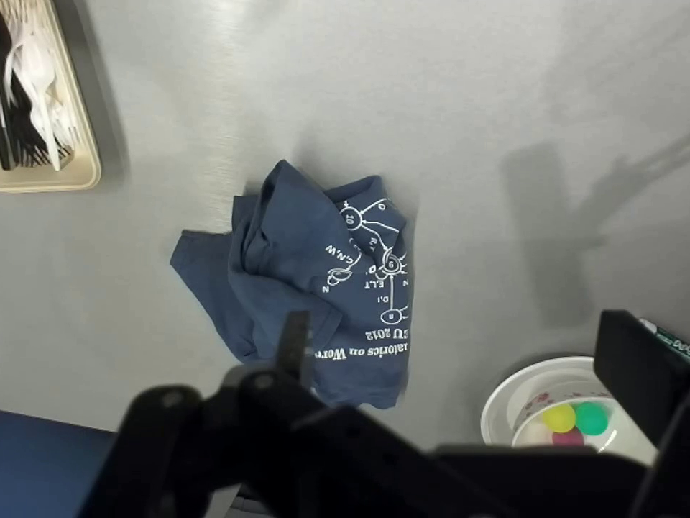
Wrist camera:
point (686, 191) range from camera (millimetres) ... 562
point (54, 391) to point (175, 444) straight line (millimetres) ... 851
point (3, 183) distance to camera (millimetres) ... 609
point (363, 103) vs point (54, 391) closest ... point (363, 103)
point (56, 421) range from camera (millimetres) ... 862
